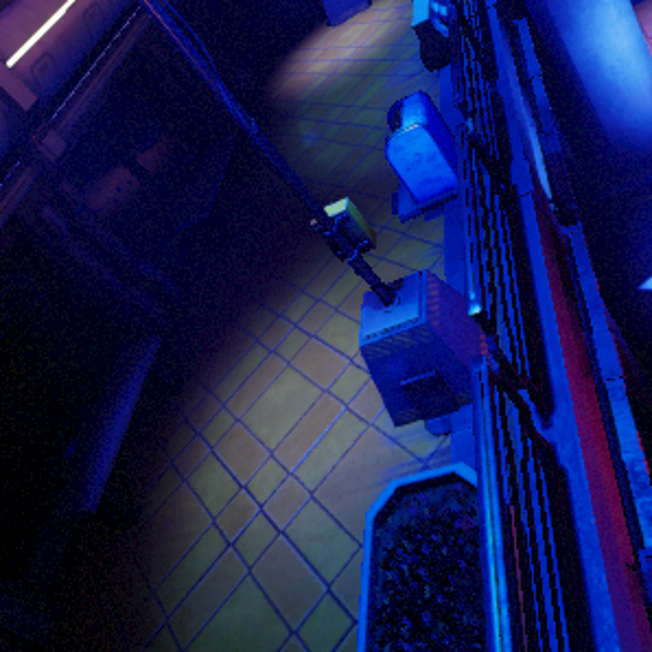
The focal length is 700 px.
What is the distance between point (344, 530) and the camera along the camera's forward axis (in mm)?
6619

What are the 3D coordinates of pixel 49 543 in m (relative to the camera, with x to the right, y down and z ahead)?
(-3.17, 2.44, 8.60)

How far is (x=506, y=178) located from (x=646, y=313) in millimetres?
5367

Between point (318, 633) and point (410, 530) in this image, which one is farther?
point (318, 633)

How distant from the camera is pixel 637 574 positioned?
20.1 ft

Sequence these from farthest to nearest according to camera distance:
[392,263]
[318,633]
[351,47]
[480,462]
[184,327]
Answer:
[351,47]
[184,327]
[392,263]
[318,633]
[480,462]

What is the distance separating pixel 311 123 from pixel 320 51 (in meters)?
3.39

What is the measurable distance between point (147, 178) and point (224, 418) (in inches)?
219

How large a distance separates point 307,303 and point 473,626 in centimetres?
533

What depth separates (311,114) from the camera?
13.2 metres

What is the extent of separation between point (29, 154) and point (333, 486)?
5.77 meters

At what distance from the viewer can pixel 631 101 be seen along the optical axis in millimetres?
12415

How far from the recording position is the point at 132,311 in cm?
1046

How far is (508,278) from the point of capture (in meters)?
6.84

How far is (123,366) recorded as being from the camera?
9.39m

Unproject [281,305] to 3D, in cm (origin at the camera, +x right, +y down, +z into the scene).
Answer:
(-59, -34, 957)

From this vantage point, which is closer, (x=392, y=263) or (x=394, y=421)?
(x=394, y=421)

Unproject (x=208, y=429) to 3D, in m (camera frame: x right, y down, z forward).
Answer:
(-1.39, 1.19, 8.76)

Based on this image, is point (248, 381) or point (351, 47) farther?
point (351, 47)

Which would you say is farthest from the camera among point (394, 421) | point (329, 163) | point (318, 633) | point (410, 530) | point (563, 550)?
point (329, 163)

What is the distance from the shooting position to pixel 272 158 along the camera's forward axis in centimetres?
539

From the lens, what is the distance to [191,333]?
413 inches

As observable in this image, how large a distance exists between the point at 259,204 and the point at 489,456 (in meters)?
8.55
